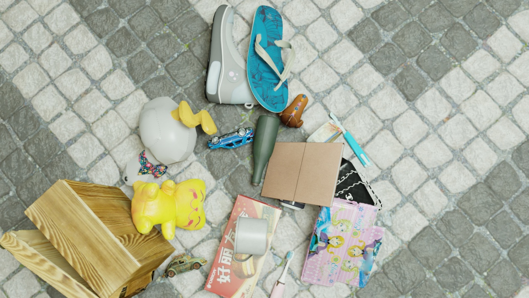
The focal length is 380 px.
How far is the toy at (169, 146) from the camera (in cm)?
92.0
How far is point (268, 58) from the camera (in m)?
0.904
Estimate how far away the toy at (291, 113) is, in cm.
92.8
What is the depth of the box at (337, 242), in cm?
86.6
